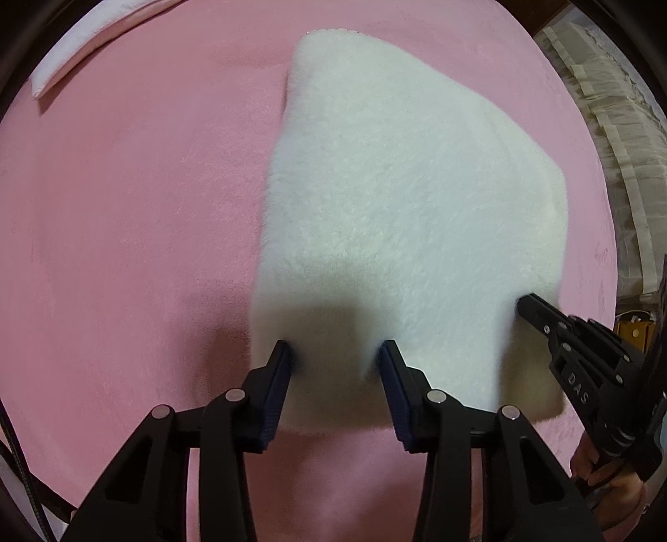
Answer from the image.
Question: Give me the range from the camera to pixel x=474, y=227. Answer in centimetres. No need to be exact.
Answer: approximately 16 cm

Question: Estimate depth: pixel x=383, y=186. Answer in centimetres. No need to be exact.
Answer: approximately 15 cm

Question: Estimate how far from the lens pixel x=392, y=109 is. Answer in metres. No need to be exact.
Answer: approximately 0.16 m

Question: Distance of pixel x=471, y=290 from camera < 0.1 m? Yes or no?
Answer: no

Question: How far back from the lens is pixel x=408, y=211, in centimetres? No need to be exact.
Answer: approximately 15 cm

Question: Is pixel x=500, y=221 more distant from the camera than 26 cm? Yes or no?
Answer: no

